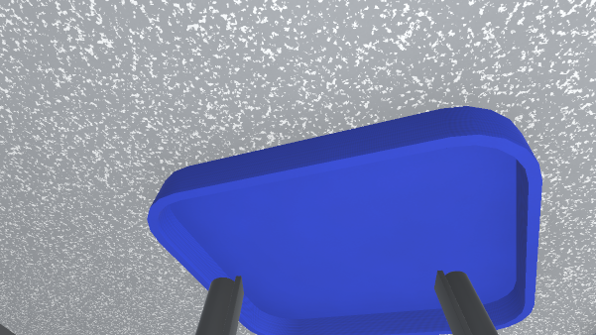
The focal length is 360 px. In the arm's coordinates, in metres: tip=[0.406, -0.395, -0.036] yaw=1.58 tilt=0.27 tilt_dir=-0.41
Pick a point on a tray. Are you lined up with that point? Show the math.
Tray: at (364, 224)
Spot straight below the gripper: (341, 229)
Offset right in the image ≈ 0.009 m
Offset up in the image ≈ 0.004 m
Image right, in the arm's axes = (cos(yaw), sin(yaw)) = (cos(1.58), sin(1.58)) = (-0.009, 1.000)
Image up, in the arm's axes = (-sin(yaw), cos(yaw)) = (-1.000, -0.009)
Move = offset right × image right + offset up × image up = 0.009 × (-0.009, 1.000) + 0.004 × (-1.000, -0.009) = (-0.004, 0.009) m
New position = tip + move = (0.406, -0.395) + (-0.004, 0.009) = (0.402, -0.386) m
Length of the move = √((-0.004)² + 0.009²) = 0.010 m
Lined up (within 0.02 m)? 0.010 < 0.02, so yes
